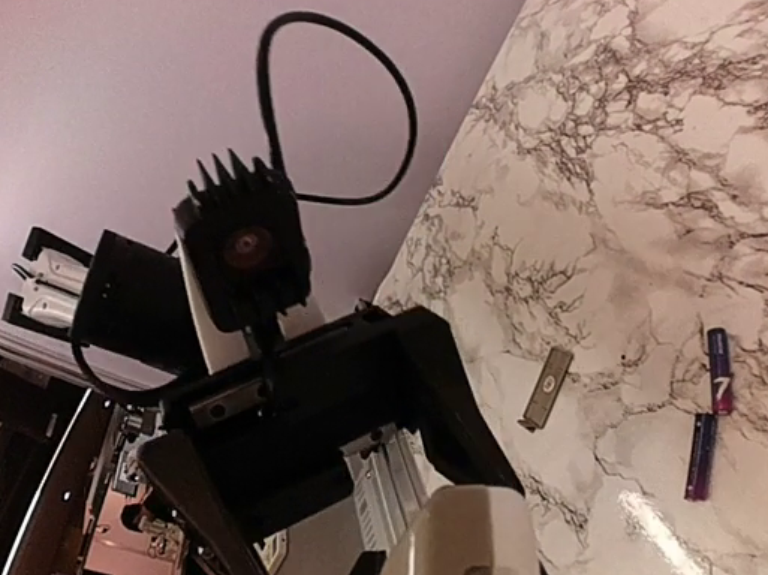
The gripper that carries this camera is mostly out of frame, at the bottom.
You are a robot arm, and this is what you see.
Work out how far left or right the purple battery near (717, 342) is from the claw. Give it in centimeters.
From here, 13.9 cm right.
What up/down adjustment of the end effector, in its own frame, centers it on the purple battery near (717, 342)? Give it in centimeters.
Shift 2.8 cm down.
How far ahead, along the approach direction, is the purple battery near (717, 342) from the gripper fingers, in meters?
About 0.135 m, forward only.
